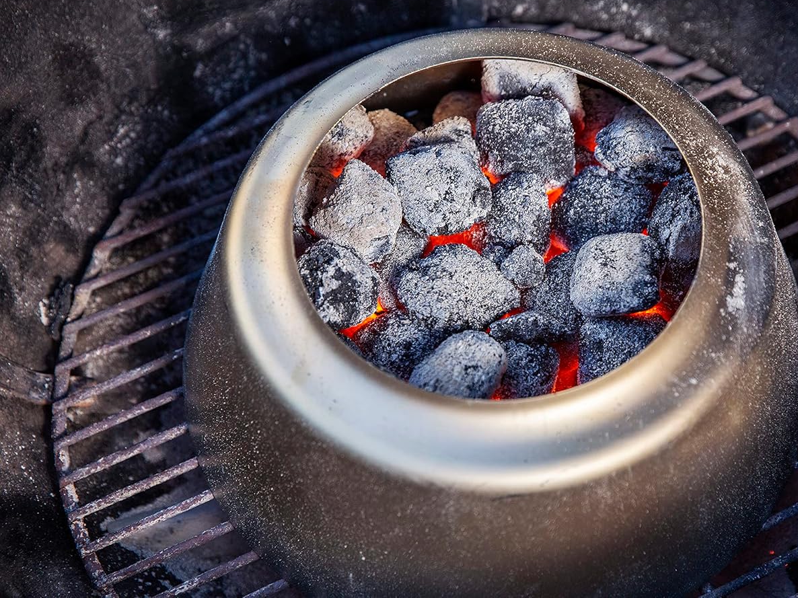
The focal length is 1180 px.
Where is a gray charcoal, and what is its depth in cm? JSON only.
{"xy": [455, 289], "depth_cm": 50.1}
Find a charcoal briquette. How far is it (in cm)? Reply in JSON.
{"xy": [360, 213], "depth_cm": 50.8}
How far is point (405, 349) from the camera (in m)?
0.495
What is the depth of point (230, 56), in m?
0.654
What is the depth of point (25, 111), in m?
0.562
